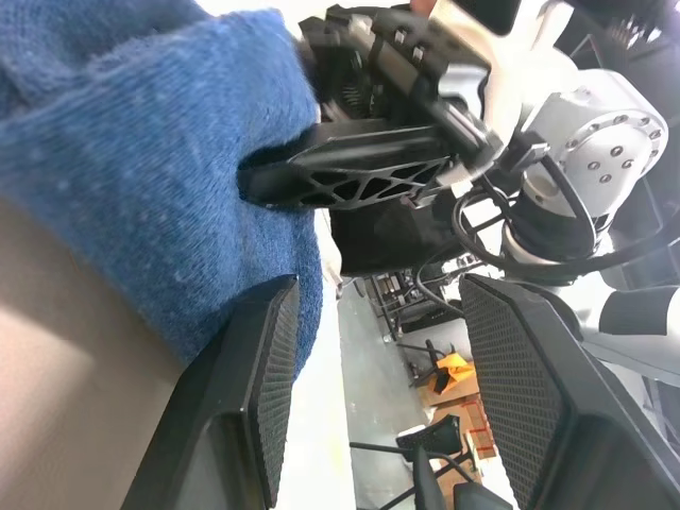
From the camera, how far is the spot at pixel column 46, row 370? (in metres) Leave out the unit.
0.064

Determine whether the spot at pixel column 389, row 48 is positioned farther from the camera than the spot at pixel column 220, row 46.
yes

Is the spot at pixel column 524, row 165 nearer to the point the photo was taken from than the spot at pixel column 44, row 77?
no

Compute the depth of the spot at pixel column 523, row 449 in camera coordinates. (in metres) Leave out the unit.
0.069

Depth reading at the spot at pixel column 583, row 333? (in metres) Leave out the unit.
0.279

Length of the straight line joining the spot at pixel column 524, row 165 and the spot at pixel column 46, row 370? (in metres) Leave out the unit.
0.173

